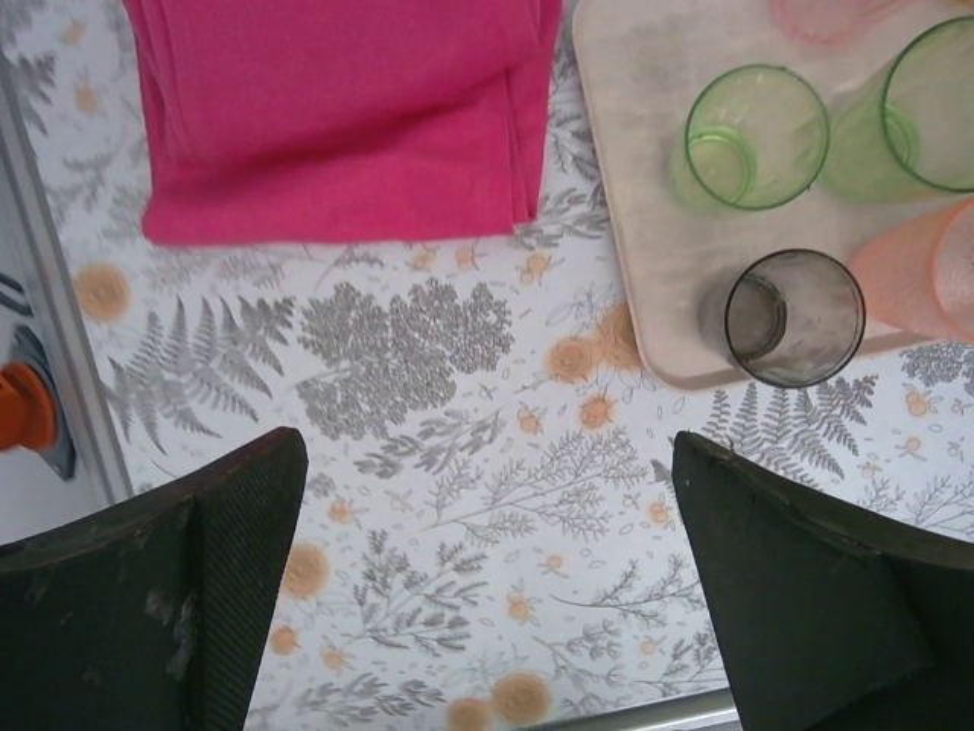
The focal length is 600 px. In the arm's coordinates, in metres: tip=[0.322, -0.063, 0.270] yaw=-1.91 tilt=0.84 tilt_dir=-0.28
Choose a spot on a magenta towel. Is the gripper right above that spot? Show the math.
Magenta towel: at (309, 121)
Where the gripper would land: (512, 383)
Offset right in the picture ≈ -0.118 m
Offset up in the picture ≈ 0.158 m
Picture right, in the arm's axes = (cos(yaw), sin(yaw)) = (cos(-1.91), sin(-1.91)) = (-0.333, -0.943)
Picture up, in the arm's axes = (-sin(yaw), cos(yaw)) = (0.943, -0.333)
Move = offset right * picture right + offset up * picture up = -0.118 * (-0.333, -0.943) + 0.158 * (0.943, -0.333) = (0.188, 0.059) m
Target = tip + move = (0.322, -0.063) + (0.188, 0.059) = (0.510, -0.004) m
Length of the move = sqrt(0.188^2 + 0.059^2) = 0.197 m
Lined up (within 0.02 m)? 0.197 >= 0.02, so no
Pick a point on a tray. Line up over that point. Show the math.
Tray: at (647, 54)
Where the gripper would land: (512, 383)
Offset right in the picture ≈ 0.085 m
Offset up in the picture ≈ 0.211 m
Picture right, in the arm's axes = (cos(yaw), sin(yaw)) = (cos(-1.91), sin(-1.91)) = (-0.333, -0.943)
Picture up, in the arm's axes = (-sin(yaw), cos(yaw)) = (0.943, -0.333)
Move = offset right * picture right + offset up * picture up = 0.085 * (-0.333, -0.943) + 0.211 * (0.943, -0.333) = (0.171, -0.150) m
Target = tip + move = (0.322, -0.063) + (0.171, -0.150) = (0.493, -0.213) m
Length of the move = sqrt(0.171^2 + (-0.150)^2) = 0.227 m
Lined up to begin with (within 0.02 m)? 0.227 >= 0.02, so no
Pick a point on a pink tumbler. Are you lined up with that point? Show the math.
Pink tumbler: at (915, 270)
Where the gripper would land: (512, 383)
Offset right in the picture ≈ 0.204 m
Offset up in the picture ≈ 0.064 m
Picture right, in the arm's axes = (cos(yaw), sin(yaw)) = (cos(-1.91), sin(-1.91)) = (-0.333, -0.943)
Picture up, in the arm's axes = (-sin(yaw), cos(yaw)) = (0.943, -0.333)
Move = offset right * picture right + offset up * picture up = 0.204 * (-0.333, -0.943) + 0.064 * (0.943, -0.333) = (-0.008, -0.214) m
Target = tip + move = (0.322, -0.063) + (-0.008, -0.214) = (0.314, -0.277) m
Length of the move = sqrt((-0.008)^2 + (-0.214)^2) = 0.214 m
Lined up (within 0.02 m)? 0.214 >= 0.02, so no
